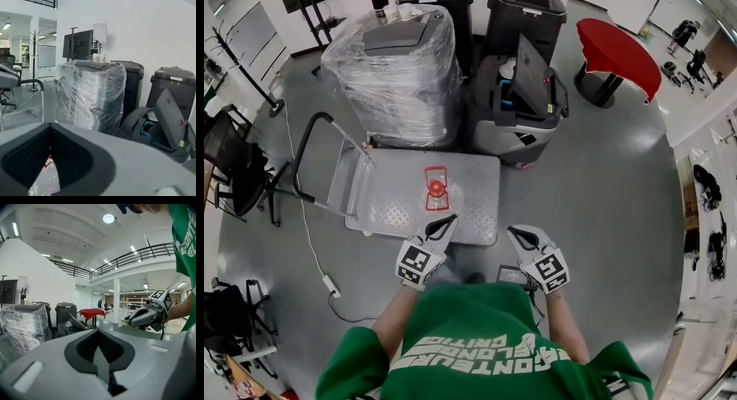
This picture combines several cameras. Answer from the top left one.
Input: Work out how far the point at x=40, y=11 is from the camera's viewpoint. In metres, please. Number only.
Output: 2.487
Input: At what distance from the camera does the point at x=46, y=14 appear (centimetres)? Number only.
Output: 269.8
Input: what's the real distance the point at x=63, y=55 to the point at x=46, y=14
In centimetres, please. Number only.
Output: 163.3
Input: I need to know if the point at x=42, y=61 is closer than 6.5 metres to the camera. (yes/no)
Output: yes
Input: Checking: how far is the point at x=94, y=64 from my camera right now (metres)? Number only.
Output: 0.996
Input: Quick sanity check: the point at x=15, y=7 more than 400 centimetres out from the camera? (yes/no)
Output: no
